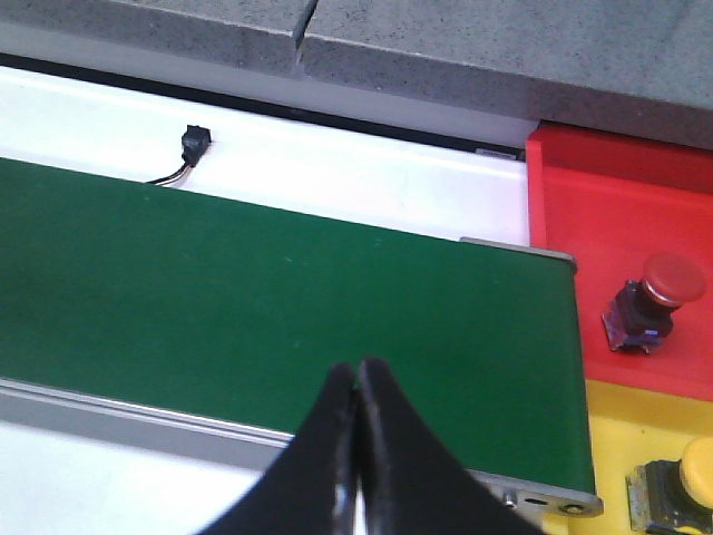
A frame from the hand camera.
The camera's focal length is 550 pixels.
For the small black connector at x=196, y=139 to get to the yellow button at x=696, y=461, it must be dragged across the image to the right.
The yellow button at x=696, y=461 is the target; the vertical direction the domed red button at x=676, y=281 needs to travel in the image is down.
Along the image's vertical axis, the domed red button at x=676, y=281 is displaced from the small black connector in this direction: down.
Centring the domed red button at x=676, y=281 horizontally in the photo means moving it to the left.
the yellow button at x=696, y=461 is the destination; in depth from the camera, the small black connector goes closer
